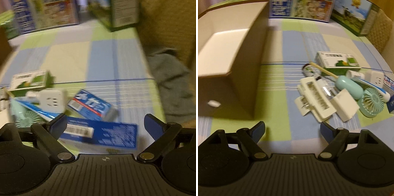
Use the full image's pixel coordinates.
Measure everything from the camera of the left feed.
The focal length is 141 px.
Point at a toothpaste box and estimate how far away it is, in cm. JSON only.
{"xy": [91, 104], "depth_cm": 26.3}
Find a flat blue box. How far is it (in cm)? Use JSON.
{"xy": [100, 132], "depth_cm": 19.1}
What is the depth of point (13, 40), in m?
0.53
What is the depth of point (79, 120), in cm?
20.4
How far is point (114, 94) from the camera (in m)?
0.31
